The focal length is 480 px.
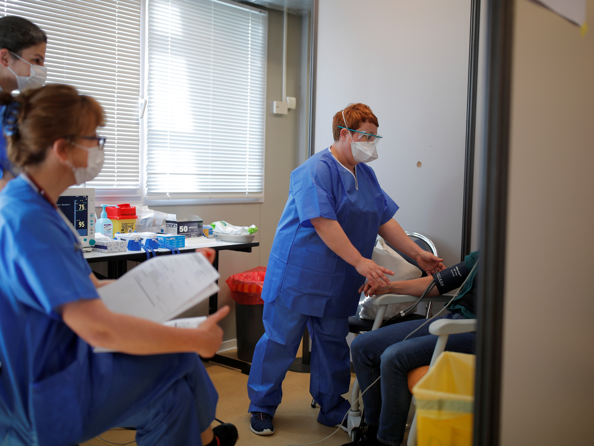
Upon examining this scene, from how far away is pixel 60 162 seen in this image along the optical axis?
1089 mm

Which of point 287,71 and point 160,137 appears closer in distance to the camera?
point 160,137

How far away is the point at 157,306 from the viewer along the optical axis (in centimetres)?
112

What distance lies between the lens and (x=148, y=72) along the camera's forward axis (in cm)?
305

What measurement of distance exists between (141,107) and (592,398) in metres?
2.73

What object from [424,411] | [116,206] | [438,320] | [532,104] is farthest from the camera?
[116,206]

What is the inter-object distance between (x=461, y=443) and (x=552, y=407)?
24 cm

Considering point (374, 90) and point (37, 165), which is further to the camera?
point (374, 90)

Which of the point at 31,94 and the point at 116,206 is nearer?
the point at 31,94

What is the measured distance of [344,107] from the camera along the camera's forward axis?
292 cm

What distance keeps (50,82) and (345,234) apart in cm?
191

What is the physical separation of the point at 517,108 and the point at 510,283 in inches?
13.9

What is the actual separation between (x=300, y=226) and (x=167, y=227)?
1120mm

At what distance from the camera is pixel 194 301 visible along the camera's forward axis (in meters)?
1.13

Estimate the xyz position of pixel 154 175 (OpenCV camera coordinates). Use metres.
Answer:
(-0.94, -0.31, 3.14)

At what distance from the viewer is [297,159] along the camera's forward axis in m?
3.87

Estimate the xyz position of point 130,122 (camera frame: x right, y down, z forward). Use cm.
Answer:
(-106, -64, 300)

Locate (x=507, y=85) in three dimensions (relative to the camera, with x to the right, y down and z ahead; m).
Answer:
(0.40, -0.26, 0.93)

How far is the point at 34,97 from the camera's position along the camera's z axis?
107 cm

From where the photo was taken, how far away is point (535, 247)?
1.06 meters

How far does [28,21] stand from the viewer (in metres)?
1.68

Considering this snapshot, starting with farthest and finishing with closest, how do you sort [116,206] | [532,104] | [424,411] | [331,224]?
[116,206]
[331,224]
[424,411]
[532,104]

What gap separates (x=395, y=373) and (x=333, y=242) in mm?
573
